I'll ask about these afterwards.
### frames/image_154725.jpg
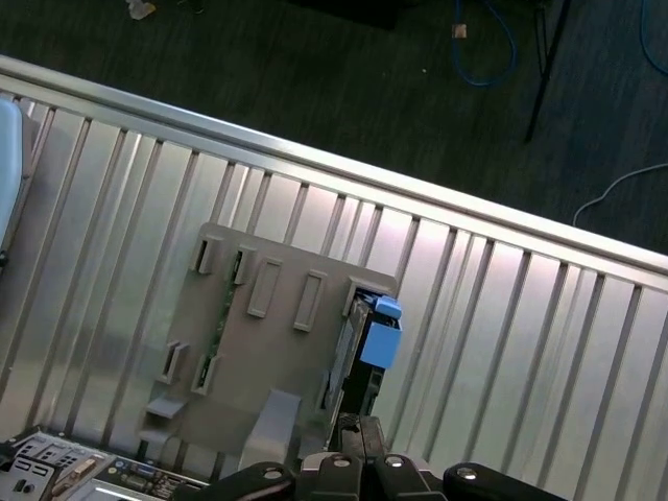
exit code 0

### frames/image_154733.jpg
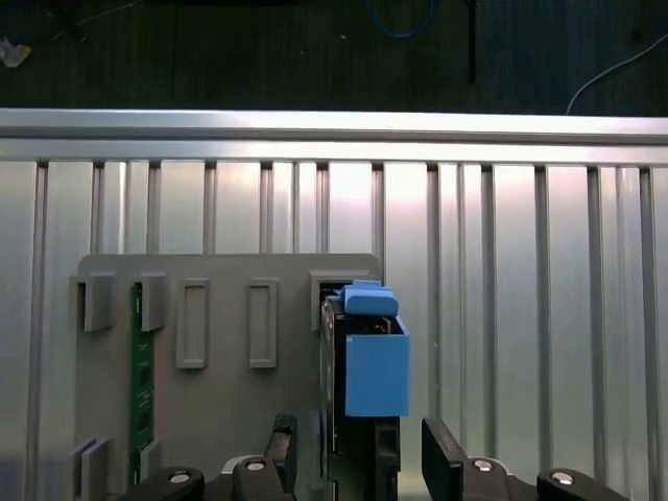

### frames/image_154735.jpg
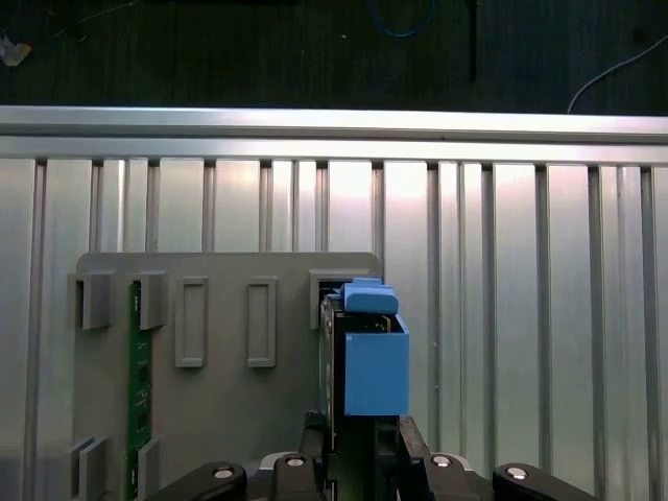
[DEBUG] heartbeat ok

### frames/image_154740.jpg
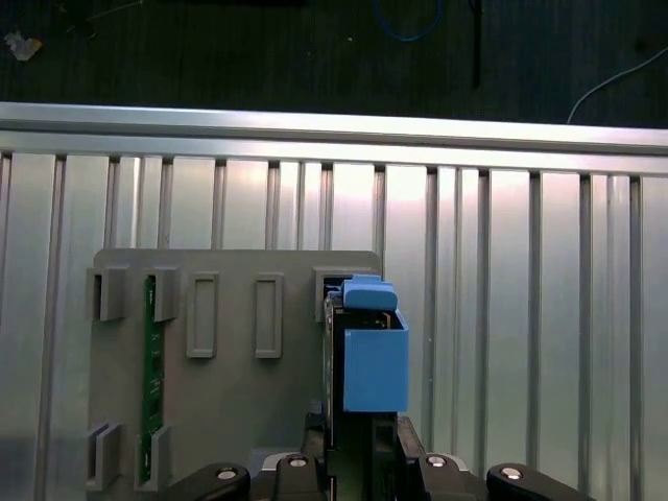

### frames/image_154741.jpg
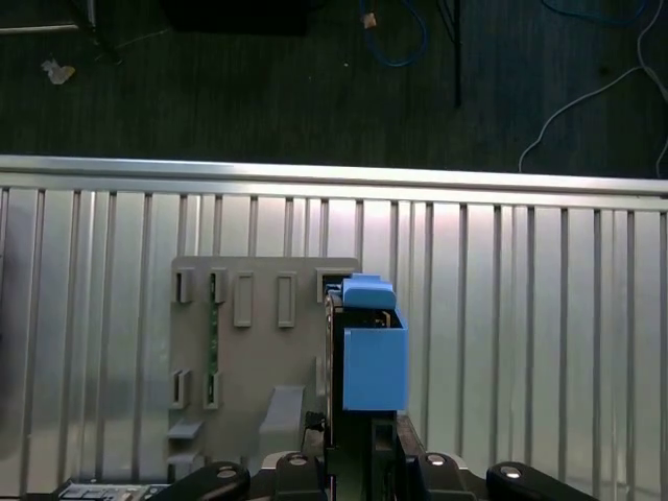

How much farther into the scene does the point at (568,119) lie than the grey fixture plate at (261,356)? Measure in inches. Roughly 34.1in.
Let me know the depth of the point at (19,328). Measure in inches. Roughly 17.7in.
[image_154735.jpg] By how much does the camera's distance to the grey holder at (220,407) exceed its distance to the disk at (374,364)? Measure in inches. Roughly 6.1in.
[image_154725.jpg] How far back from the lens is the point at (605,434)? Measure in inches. Roughly 16.4in.
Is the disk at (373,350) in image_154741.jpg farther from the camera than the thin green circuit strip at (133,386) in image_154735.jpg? No.
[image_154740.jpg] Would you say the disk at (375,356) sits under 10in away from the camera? Yes.
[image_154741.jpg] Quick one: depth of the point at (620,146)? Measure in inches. Roughly 51.7in.
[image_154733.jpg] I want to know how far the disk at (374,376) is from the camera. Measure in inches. Roughly 5.2in.
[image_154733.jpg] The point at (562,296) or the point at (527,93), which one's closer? The point at (562,296).
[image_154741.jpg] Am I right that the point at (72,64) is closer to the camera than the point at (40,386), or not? No.
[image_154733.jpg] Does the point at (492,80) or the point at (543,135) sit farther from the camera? The point at (492,80).
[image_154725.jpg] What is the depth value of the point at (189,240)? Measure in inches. Roughly 16.6in.
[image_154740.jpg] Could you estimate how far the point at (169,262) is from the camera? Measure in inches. Roughly 11.6in.
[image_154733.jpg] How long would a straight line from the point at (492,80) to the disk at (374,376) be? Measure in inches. Roughly 48.7in.
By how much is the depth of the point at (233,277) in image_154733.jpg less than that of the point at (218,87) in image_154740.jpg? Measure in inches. 33.7in.
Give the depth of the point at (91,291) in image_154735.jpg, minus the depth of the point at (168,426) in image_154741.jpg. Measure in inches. -7.6in.
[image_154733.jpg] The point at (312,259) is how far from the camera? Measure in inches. Roughly 11.2in.
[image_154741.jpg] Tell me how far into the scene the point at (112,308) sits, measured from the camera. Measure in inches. Roughly 17.8in.
